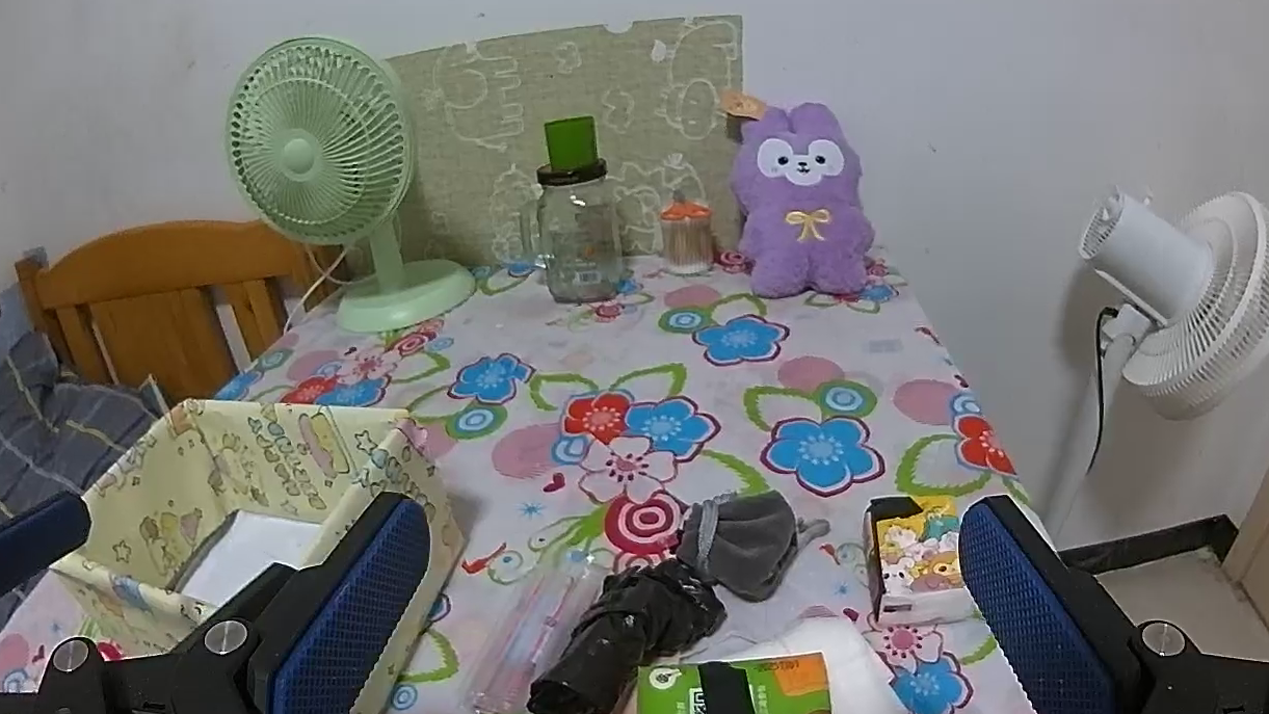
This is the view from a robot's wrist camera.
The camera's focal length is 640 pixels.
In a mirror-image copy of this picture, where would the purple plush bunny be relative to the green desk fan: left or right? left
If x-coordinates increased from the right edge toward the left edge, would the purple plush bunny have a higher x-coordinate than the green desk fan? no
